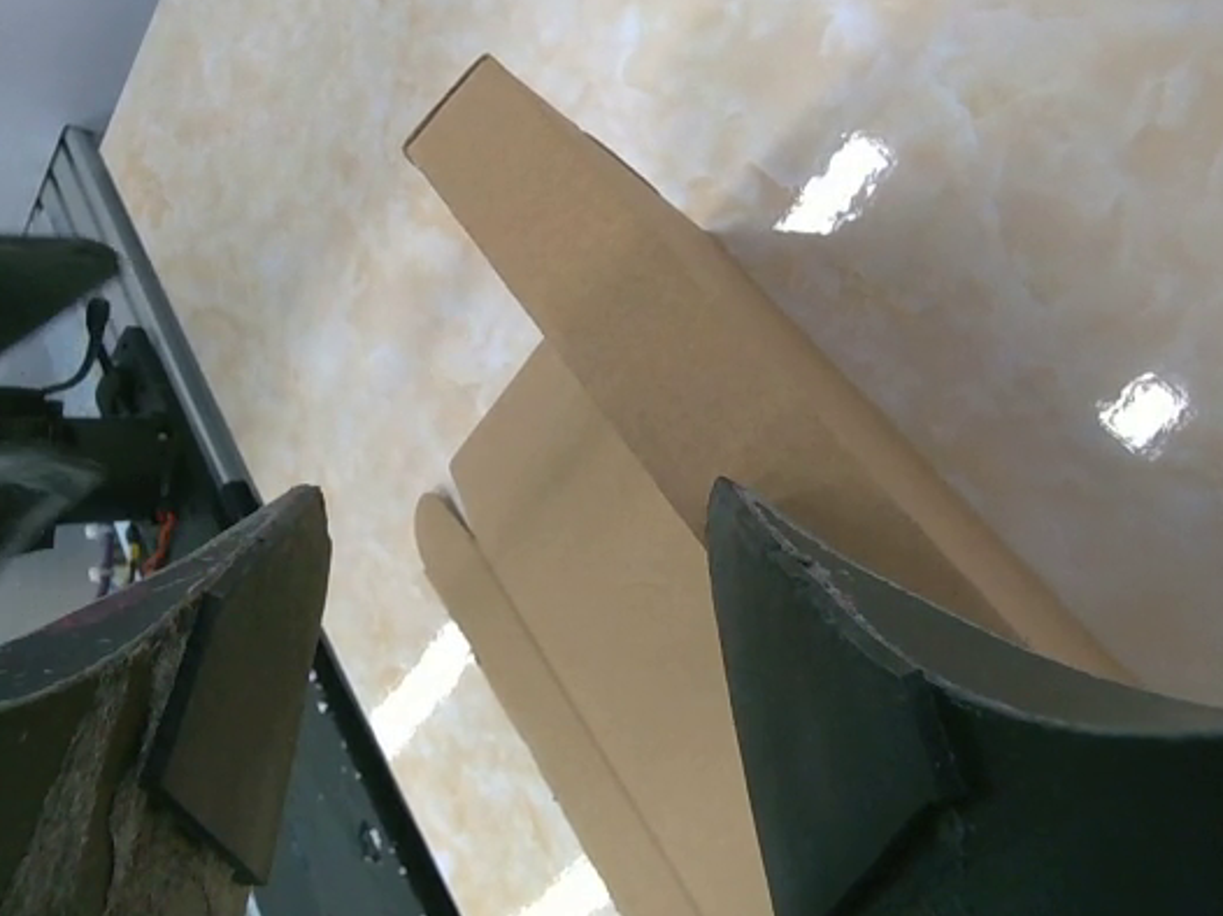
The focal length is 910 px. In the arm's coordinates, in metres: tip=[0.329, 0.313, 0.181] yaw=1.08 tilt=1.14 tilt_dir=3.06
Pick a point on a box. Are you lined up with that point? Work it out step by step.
Box: pixel (668, 382)
Going straight down, the gripper lands at: (880, 495)
Error right in the image ≈ 0.006 m (measured parallel to the ground, though from here the point appears left of the landing spot)
Error up in the image ≈ 0.023 m
Image right, in the arm's axes = (cos(yaw), sin(yaw)) = (cos(1.08), sin(1.08)) = (0.471, 0.882)
Image up, in the arm's axes = (-sin(yaw), cos(yaw)) = (-0.882, 0.471)
Move = error right * image right + error up * image up = 0.006 * (0.471, 0.882) + 0.023 * (-0.882, 0.471) = (-0.017, 0.016) m
New position = tip + move = (0.329, 0.313) + (-0.017, 0.016) = (0.312, 0.329) m
Distance to move = sqrt((-0.017)^2 + 0.016^2) = 0.023 m
Lined up (within 0.02 m)? 0.023 >= 0.02, so no
